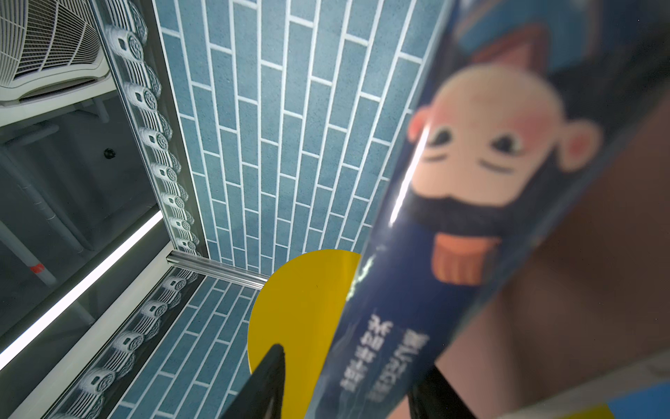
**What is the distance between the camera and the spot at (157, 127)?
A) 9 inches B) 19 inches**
B)

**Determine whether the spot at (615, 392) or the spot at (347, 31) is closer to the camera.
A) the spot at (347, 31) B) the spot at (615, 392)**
B)

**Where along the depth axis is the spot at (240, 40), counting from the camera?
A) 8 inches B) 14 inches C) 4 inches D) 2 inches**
B)

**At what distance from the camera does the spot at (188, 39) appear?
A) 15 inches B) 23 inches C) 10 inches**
A)

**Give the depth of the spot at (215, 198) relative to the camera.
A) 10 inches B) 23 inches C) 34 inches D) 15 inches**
B)

